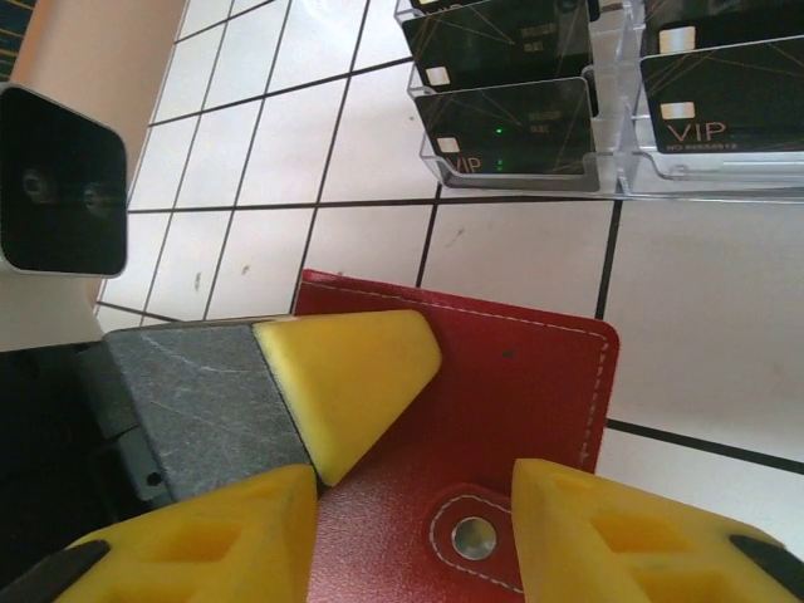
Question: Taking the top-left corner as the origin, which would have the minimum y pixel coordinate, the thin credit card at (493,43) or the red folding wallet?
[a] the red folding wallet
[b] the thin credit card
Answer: [b] the thin credit card

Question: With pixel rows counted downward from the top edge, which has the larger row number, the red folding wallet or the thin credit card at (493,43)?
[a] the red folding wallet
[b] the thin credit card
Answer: [a] the red folding wallet

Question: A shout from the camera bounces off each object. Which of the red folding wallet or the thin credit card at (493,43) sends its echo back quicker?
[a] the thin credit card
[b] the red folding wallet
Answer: [b] the red folding wallet

